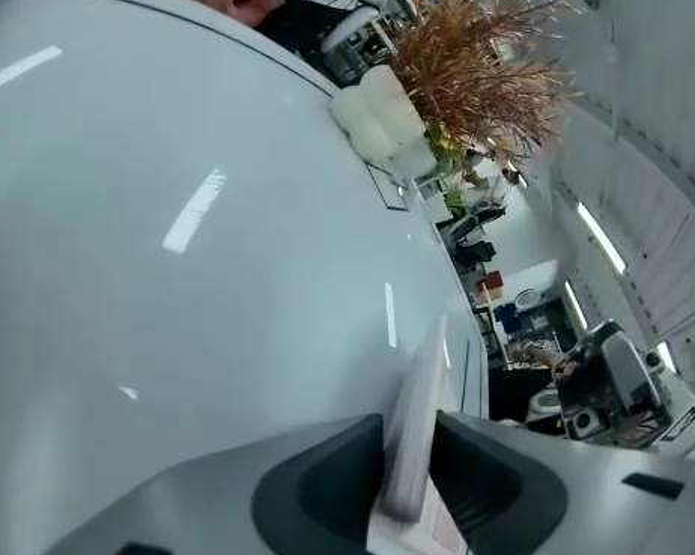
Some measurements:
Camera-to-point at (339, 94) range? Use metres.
Roughly 0.23 meters from the viewpoint.
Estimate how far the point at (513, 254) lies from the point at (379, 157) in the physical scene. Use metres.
I get 3.73 meters.
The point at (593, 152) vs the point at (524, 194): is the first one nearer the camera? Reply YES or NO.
YES
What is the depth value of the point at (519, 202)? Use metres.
2.87 meters, roughly.
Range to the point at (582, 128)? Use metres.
I'd say 1.57 meters.
